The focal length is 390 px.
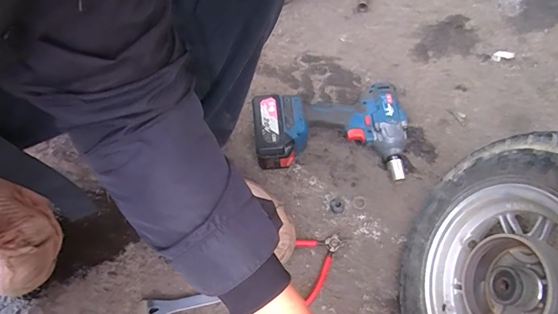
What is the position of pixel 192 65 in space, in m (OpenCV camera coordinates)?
(-0.069, -0.074, 0.328)

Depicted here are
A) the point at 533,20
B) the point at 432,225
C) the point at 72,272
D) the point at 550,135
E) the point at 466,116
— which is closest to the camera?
the point at 550,135

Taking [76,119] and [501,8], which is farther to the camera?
[501,8]

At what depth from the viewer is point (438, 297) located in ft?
1.574

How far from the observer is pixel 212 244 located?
0.989 ft

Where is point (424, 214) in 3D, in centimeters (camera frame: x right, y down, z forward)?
(20.4, 8.0, 52.0)

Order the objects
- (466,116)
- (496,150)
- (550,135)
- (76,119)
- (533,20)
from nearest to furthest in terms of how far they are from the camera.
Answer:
(76,119) < (550,135) < (496,150) < (466,116) < (533,20)

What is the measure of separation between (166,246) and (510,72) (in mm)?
715

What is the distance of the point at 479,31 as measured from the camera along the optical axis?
765 mm

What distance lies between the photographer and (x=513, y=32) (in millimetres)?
756

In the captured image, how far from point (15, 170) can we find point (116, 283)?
0.296 m

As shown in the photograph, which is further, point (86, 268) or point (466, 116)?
point (466, 116)

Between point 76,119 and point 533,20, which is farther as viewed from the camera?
point 533,20

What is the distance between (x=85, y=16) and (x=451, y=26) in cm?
74.0

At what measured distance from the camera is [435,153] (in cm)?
66.2

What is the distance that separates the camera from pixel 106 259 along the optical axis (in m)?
0.618

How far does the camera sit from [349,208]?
626mm

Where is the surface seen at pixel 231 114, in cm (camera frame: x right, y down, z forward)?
(-5.2, -4.8, 45.3)

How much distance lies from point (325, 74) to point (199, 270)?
1.731 ft

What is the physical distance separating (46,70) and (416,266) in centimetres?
46.6

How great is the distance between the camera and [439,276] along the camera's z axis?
1.600ft

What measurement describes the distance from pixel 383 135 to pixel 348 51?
0.226 meters

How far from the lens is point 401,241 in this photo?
597 millimetres
